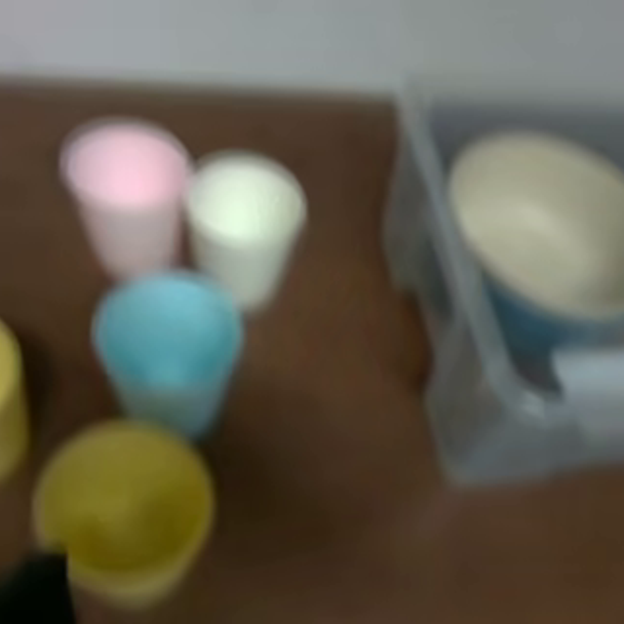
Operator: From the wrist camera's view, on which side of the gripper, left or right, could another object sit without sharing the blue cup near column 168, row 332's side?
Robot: right
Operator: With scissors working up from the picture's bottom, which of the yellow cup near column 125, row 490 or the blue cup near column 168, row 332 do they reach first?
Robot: the yellow cup
